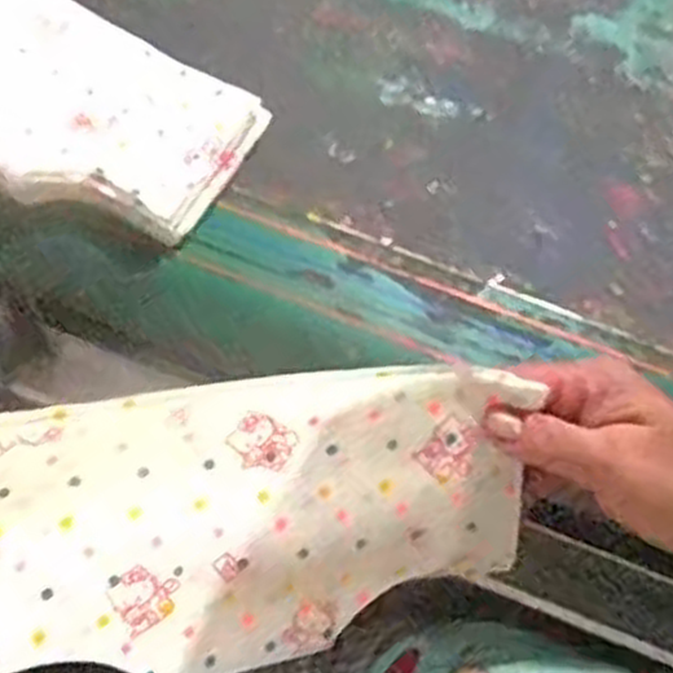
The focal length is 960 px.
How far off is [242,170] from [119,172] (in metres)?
0.091

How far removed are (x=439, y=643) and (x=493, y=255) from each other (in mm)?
297

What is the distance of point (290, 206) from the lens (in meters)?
0.657

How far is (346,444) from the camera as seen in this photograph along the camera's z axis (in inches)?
17.49

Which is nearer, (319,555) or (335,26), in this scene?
(319,555)

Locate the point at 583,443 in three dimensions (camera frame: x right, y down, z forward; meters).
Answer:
(0.108, 0.046, 0.432)

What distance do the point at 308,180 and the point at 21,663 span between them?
0.381 m

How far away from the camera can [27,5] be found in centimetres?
65.8

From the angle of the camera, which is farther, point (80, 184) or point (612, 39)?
point (612, 39)

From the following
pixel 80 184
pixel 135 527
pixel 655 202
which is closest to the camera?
pixel 135 527

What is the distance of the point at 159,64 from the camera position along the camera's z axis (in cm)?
64.9

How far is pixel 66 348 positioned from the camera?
588 millimetres

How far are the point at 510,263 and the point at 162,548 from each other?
1.102ft

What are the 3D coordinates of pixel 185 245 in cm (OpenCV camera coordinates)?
(-10.1, -6.1, 63.4)

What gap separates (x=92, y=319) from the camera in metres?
0.609

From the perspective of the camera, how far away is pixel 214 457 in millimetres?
423

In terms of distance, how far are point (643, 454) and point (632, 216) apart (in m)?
0.297

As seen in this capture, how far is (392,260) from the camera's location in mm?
648

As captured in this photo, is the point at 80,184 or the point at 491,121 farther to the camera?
the point at 491,121

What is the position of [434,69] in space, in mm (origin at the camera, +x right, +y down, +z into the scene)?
(73, -201, 714)

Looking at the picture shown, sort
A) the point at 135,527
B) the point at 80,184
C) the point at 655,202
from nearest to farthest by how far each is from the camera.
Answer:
the point at 135,527, the point at 80,184, the point at 655,202

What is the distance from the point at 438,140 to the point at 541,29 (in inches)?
5.59

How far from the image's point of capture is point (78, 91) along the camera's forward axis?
63.4cm
